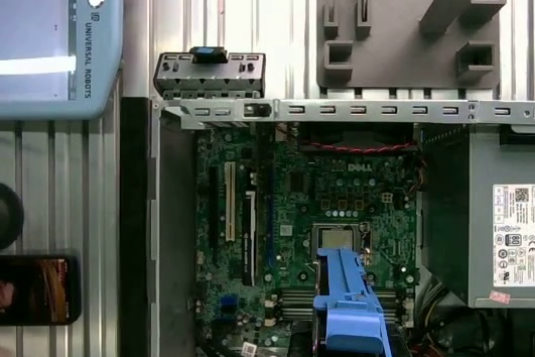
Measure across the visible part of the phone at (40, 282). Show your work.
Actual size ≈ 7.8 cm
Edge pixels: (40, 256), (40, 325)
Apparent size = 325 - 256 = 69 px
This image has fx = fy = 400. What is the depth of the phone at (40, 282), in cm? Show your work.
Distance = focal length · actual size / apparent size = 400 · 7.8 / 69 = 45.2 cm
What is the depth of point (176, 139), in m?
0.350
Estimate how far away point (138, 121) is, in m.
0.287
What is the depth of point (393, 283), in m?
0.439
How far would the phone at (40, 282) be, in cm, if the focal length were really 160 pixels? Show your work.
Distance = focal length · actual size / apparent size = 160 · 7.8 / 69 = 18.1 cm
